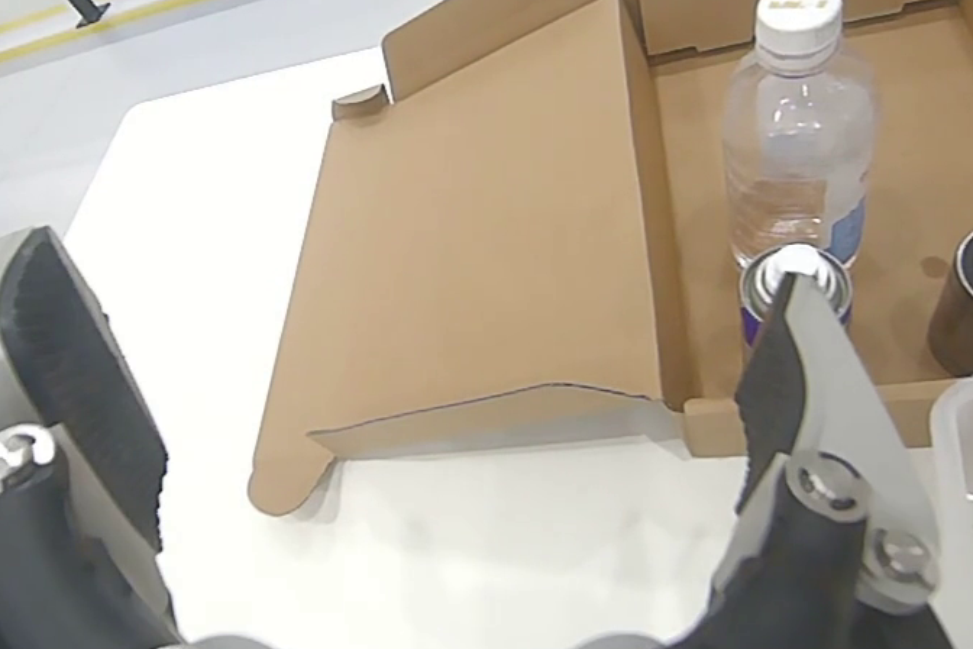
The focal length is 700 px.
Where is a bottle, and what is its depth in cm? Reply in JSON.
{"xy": [801, 97], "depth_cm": 27.7}
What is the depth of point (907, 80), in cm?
43.0
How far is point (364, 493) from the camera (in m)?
0.415
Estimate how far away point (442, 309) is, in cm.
42.8
